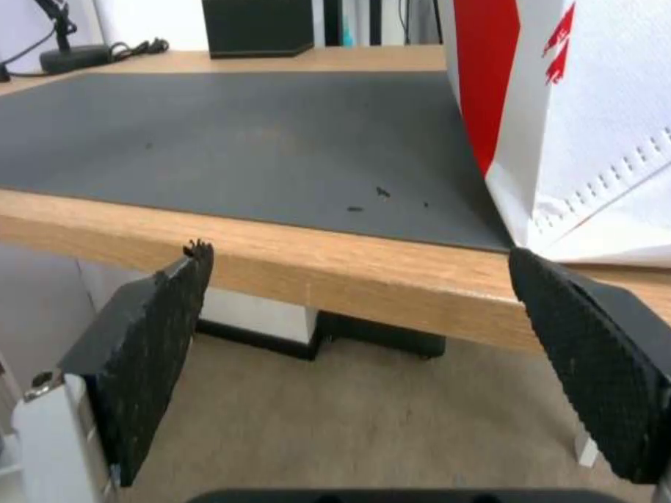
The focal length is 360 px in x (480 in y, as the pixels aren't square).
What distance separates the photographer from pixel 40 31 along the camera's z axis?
1.048 meters

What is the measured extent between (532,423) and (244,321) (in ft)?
3.353

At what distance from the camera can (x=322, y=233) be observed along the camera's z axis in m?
0.235

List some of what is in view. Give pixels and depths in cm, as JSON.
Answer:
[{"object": "black box", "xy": [258, 23], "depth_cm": 73.2}]

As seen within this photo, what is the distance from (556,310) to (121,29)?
48.09 inches

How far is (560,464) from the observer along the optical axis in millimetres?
1037

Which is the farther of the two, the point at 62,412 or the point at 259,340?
the point at 259,340

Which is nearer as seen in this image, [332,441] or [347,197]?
[347,197]

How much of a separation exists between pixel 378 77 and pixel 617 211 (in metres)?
0.427

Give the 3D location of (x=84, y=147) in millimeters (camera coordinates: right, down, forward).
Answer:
(-292, -91, 411)

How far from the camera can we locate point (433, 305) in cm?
19.2

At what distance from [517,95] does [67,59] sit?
100.1 centimetres

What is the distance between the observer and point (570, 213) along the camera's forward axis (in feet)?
0.592

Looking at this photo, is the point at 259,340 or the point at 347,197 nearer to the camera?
the point at 347,197

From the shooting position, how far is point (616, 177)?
17.0 centimetres

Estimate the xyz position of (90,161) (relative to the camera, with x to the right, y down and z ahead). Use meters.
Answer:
(-0.261, -0.072, 0.378)

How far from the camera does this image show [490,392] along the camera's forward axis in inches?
47.94

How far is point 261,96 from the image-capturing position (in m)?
0.511
